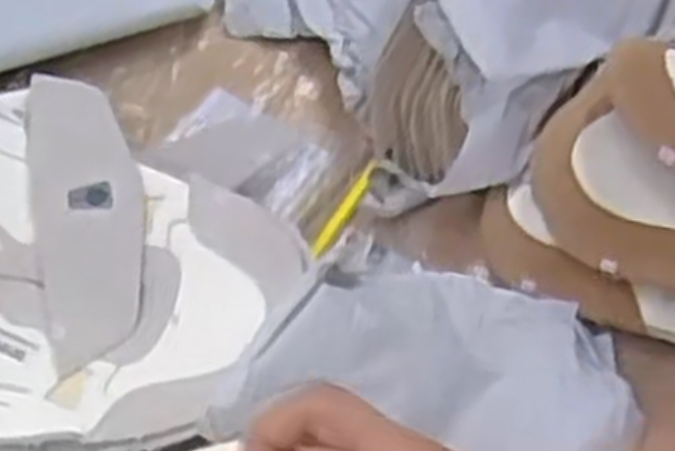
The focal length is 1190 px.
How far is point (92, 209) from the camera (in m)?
0.606
